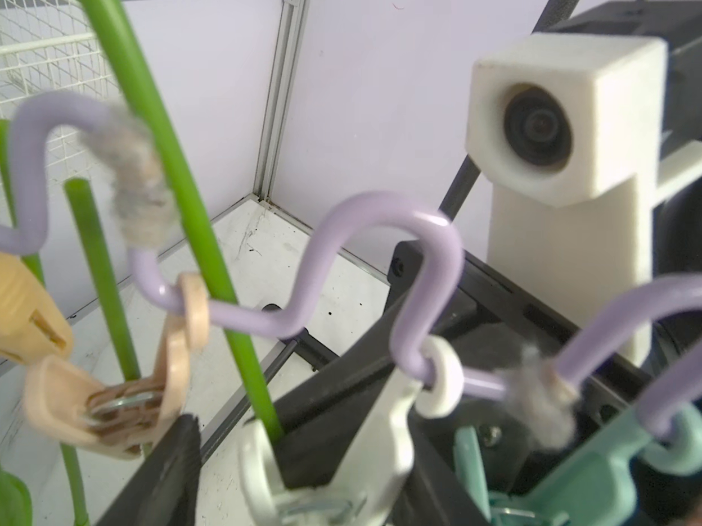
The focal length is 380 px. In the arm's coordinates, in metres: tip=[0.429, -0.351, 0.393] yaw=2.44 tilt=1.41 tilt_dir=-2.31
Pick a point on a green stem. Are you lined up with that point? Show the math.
Green stem: pixel (121, 58)
Where the gripper would land, going straight down: (298, 435)
Error right in the image ≈ -0.041 m
Error up in the image ≈ 0.006 m
Image right, in the arm's axes = (cos(yaw), sin(yaw)) = (cos(2.44), sin(2.44)) = (-0.764, 0.645)
Image up, in the arm's axes = (-sin(yaw), cos(yaw)) = (-0.645, -0.764)
Move = error right × image right + error up × image up = -0.041 × (-0.764, 0.645) + 0.006 × (-0.645, -0.764) = (0.027, -0.031) m
Goal = tip + move = (0.429, -0.351) + (0.027, -0.031) = (0.456, -0.382) m
Length of the move = √(0.027² + (-0.031)²) = 0.041 m
Lined up (within 0.02 m)? 0.041 ≥ 0.02, so no
